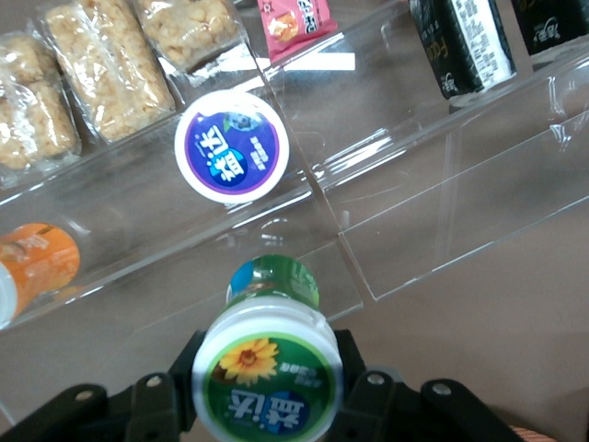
(1) Which object lies further away from the lens, point column 313, row 14 or the green gum at column 268, row 374?
Solution: Point column 313, row 14
(2) Give me the range from the camera to point column 309, row 167. (Unit: centimetres)
Solution: 34.1 cm
(3) Would you say point column 351, row 184 is behind point column 36, row 282, depth-wise, from the camera's view? (Y/N)
Solution: Y
(4) Distance of point column 413, row 412 from the lens? (Unit: centimetres)
Solution: 9.8 cm
(5) What's the range from the camera to point column 551, row 408? (Unit: centimetres)
Solution: 39.7 cm
(6) Estimate the camera's range to point column 167, row 226. (Unit: centimetres)
Solution: 34.7 cm
